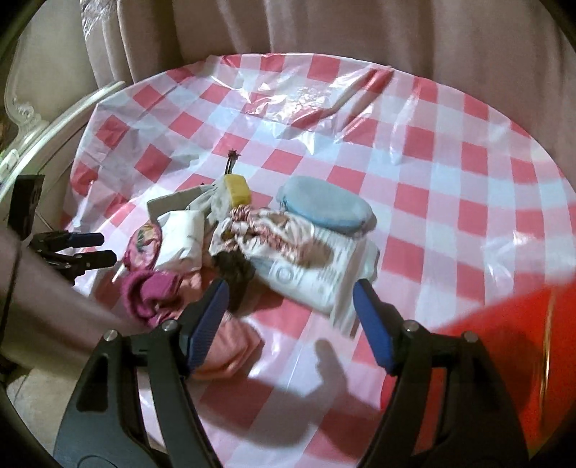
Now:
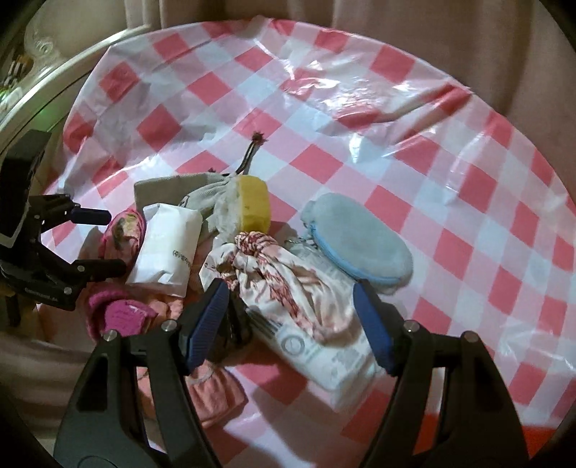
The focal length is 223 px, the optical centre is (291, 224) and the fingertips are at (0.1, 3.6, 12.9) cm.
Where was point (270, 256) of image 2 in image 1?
[255, 214]
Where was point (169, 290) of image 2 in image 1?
[189, 263]
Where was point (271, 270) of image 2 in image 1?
[257, 223]
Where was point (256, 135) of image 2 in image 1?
[231, 153]
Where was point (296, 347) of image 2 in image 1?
[287, 275]
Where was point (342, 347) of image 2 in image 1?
[322, 268]
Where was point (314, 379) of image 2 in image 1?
[308, 300]
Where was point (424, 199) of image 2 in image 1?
[376, 165]
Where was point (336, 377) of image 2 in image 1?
[324, 293]
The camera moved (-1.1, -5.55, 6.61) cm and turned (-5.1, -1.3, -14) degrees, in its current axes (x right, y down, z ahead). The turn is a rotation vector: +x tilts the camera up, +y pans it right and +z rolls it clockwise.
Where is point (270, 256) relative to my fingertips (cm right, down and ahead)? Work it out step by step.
Match in image 1: (255, 214)
Lens distortion: small
Without the rotation = (255, 214) rotated by (5.1, 1.3, 14) degrees = (266, 186)
Parallax in y = 186 − 256 = -70 px
Pixels from centre = 186 − 224 = -38 px
Depth = (focal length × move down − pixels from centre × move ahead) ÷ parallax = (223 × (-5.55) − (-38) × 6.61) ÷ (-70) = (-1237.65 − (-251.18)) ÷ (-70) = -986.47 ÷ (-70) = 14.1 cm
Right of the camera = (x − centre x) × depth ÷ focal length = (270 − 291) × 14.1 ÷ 223 = -1.3 cm
Down from the camera = (y − centre y) × depth ÷ focal length = (256 − 224) × 14.1 ÷ 223 = 2.0 cm
Offset = (right, down, depth) − fingertips = (-1.3, 2.0, 14.1) − (0.1, 3.6, 12.9) = (-1.4, -1.6, 1.2) cm
If I closed now, would that point be between the fingertips? no
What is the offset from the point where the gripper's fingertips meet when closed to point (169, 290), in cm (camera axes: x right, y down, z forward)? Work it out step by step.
Match in image 1: (189, 263)
Lens distortion: too large to triangulate
Depth by eye ≈ 15.0 cm
Right of the camera ≈ -9.6 cm
Down from the camera ≈ 5.1 cm
Offset = (right, down, depth) − fingertips = (-9.6, 5.1, 15.0) − (0.1, 3.6, 12.9) = (-9.7, 1.5, 2.1) cm
If I closed now, would that point be between the fingertips? no
